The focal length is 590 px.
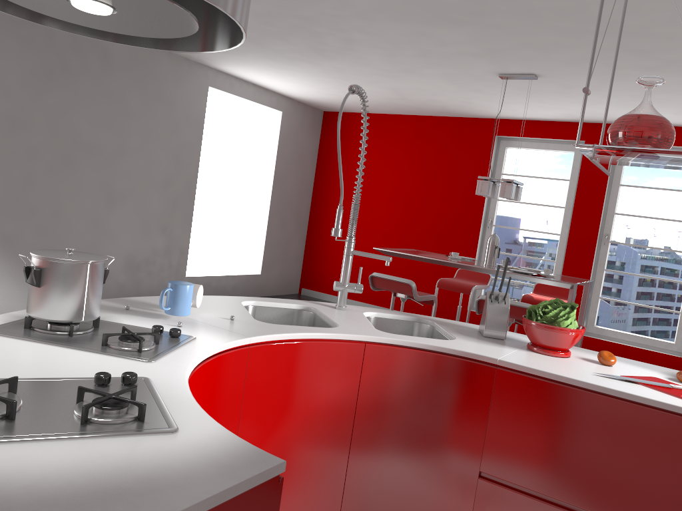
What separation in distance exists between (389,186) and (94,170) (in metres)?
3.69

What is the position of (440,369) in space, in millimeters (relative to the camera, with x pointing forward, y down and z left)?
(2070, 400, -349)

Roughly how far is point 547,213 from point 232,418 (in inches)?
226

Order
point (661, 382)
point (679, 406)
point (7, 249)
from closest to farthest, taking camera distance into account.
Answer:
point (679, 406) → point (661, 382) → point (7, 249)

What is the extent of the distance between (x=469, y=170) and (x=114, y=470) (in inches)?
263

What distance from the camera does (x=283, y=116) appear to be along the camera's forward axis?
24.7 ft

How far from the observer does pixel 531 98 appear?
569 cm

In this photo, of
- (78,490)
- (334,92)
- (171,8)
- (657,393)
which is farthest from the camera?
(334,92)

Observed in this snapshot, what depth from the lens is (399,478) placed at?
83.3 inches

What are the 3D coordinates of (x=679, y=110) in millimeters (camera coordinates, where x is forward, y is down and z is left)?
(5305, -1307, -3036)

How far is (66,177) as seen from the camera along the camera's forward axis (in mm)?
5182

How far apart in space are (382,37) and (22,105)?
2.93m

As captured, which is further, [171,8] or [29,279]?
[29,279]

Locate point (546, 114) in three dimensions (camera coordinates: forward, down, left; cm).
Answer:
(630, -151, -219)

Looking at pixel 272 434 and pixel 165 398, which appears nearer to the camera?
pixel 165 398

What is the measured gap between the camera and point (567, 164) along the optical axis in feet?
21.8

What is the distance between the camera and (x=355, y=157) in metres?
7.97

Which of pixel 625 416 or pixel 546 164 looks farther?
pixel 546 164

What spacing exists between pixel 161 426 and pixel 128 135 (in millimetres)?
5117

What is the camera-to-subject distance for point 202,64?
6.27 metres

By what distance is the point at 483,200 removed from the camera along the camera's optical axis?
704cm

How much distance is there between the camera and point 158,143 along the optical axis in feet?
19.5

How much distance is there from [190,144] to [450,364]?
16.2 ft
